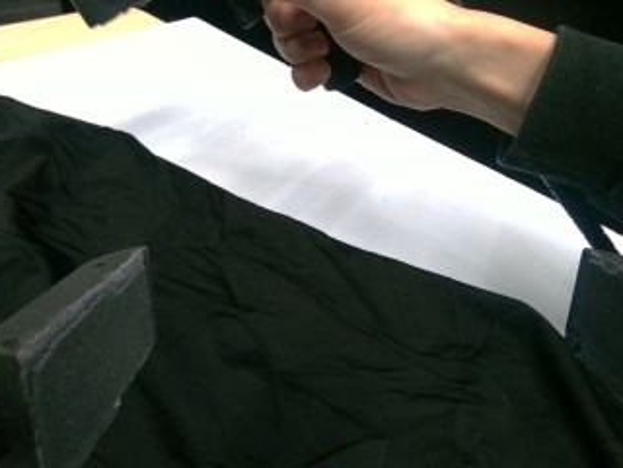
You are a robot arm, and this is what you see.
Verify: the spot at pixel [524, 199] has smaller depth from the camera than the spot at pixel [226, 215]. no
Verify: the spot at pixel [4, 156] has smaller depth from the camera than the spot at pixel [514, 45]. no
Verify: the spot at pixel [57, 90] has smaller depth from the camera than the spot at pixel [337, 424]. no
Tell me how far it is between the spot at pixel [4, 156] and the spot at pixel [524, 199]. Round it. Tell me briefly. About 15 inches.
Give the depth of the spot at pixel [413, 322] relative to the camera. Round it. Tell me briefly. Somewhere near 9 inches.
